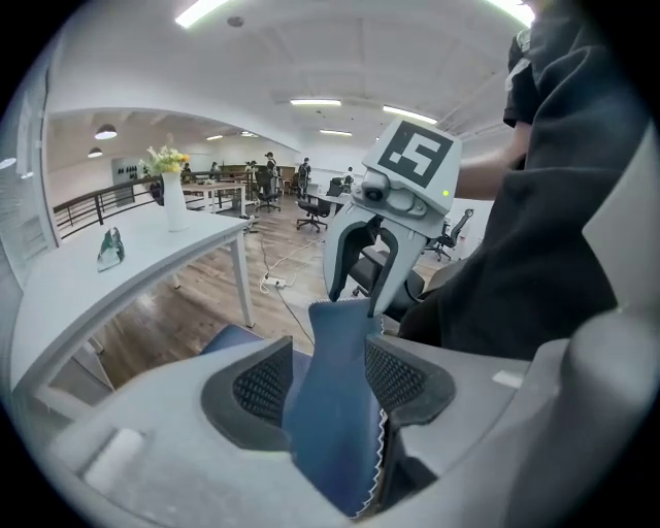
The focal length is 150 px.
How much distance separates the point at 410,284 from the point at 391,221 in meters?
0.94

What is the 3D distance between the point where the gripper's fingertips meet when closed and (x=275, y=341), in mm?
49

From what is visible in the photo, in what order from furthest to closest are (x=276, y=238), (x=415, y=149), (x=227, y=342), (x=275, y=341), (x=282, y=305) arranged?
(x=276, y=238)
(x=282, y=305)
(x=227, y=342)
(x=415, y=149)
(x=275, y=341)

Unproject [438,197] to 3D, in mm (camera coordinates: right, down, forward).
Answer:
(93, -54, 111)

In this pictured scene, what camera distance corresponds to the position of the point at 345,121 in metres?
4.34

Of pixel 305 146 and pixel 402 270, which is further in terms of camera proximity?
pixel 305 146

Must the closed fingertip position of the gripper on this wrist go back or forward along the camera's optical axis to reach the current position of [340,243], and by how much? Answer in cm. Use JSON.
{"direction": "forward", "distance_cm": 6.0}

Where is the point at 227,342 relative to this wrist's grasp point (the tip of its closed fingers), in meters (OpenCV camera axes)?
(-0.417, 0.277, 0.402)

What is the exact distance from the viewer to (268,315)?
1.18 metres

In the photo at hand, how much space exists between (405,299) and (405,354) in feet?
2.84

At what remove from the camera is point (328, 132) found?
460.7cm

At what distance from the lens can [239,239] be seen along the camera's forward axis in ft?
2.36

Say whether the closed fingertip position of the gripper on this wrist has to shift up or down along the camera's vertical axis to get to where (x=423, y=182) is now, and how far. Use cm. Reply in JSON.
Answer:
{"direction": "up", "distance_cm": 12.2}

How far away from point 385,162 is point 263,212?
3986mm

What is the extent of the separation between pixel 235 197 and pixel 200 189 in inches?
54.62

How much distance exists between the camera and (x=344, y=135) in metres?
4.64

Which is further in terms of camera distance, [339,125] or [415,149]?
[339,125]

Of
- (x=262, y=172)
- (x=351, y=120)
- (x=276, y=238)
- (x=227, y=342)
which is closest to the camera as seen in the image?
(x=227, y=342)

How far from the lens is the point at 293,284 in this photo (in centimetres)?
157.4

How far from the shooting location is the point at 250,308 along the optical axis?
0.97 meters

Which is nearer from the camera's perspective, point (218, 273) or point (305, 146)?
point (218, 273)

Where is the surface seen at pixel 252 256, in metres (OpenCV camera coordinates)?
(-1.011, -0.057, 1.900)

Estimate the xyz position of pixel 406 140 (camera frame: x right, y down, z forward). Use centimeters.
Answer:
(7.1, -11.0, 11.2)

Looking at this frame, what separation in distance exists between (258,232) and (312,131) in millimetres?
4698

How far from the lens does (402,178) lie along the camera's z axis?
0.12 meters

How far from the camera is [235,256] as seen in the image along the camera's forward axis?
747mm

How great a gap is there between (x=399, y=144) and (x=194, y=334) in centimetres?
142.2
